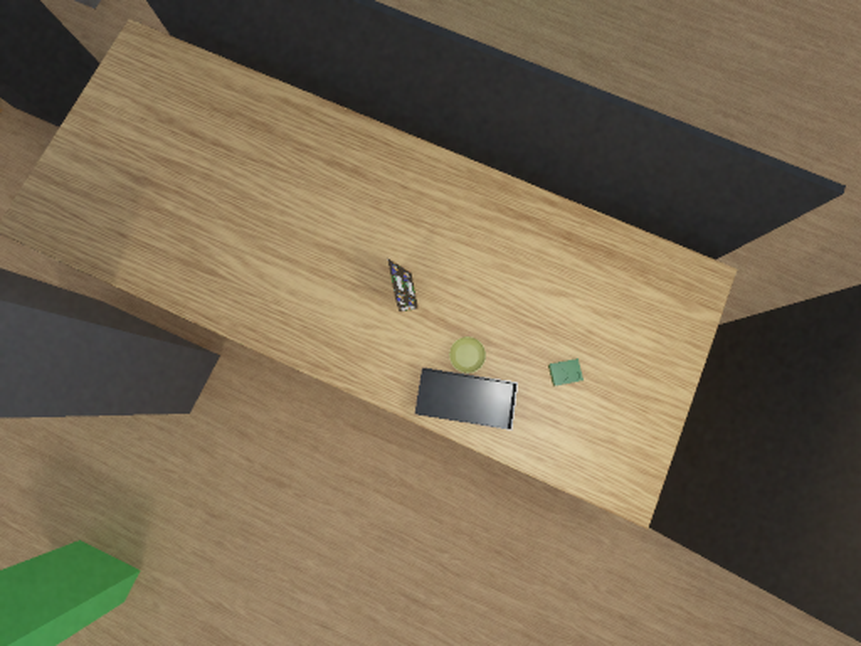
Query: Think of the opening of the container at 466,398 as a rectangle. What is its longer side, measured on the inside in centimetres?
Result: 22.2 centimeters
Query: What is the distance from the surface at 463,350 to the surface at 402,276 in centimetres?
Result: 23.3 centimeters
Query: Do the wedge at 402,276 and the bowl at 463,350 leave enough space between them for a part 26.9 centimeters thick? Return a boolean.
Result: False
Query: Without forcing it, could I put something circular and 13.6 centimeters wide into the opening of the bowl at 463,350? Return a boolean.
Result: False
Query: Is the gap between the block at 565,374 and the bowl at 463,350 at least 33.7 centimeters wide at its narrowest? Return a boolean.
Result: False
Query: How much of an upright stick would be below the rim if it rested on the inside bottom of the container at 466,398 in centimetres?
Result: 5.0 centimeters
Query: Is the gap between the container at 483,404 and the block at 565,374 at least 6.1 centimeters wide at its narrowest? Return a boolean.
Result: True
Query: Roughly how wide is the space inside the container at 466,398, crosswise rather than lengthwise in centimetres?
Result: 10.5 centimeters
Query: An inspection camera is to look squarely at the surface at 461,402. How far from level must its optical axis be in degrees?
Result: 90°
